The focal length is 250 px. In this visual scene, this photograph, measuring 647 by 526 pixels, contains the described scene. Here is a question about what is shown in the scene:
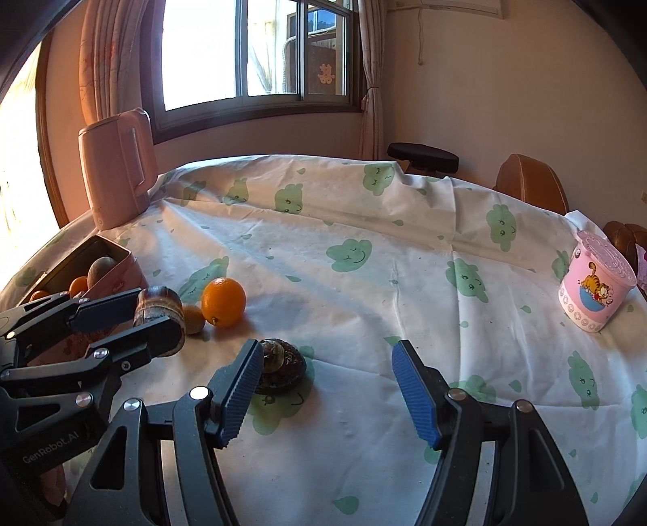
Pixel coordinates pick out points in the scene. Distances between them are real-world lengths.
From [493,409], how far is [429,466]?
0.07 meters

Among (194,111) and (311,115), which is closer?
(194,111)

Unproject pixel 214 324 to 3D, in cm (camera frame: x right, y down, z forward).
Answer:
(-8.0, 3.3, 16.4)

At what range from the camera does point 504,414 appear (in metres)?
0.06

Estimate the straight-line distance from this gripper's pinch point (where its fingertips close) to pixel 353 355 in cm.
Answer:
3.9

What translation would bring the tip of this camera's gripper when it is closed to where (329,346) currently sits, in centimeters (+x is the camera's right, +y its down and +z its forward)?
(0.1, 1.1, 3.8)

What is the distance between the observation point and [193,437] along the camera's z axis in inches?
2.06

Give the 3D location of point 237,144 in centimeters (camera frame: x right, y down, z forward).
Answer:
(-49.8, -75.8, 119.0)

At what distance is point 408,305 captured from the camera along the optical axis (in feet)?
0.64

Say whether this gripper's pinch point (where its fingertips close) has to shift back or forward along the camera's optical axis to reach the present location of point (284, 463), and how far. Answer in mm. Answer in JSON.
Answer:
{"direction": "back", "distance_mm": 23}

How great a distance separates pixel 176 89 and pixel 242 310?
135.9cm

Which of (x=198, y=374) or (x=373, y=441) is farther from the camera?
(x=198, y=374)

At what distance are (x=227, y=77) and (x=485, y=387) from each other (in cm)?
164.5

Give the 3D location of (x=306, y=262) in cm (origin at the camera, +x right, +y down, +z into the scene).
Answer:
(-1.9, -1.6, 24.3)

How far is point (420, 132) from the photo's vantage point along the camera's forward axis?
75.94 inches

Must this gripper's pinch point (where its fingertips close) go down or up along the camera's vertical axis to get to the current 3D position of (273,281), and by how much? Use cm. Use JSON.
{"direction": "up", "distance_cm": 3.4}

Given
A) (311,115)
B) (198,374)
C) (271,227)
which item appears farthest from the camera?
(311,115)

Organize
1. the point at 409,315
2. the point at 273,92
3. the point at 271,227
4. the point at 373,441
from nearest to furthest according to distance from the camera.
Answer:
the point at 373,441 → the point at 409,315 → the point at 271,227 → the point at 273,92

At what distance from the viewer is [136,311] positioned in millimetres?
112

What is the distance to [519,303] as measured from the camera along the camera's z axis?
19.4cm

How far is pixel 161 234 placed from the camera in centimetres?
29.8

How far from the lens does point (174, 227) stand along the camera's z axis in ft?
1.00

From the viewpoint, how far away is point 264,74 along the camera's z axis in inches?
45.60

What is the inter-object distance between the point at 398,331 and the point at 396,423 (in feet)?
0.23

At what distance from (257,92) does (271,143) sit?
1.235 ft

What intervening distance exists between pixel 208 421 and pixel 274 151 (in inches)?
63.86
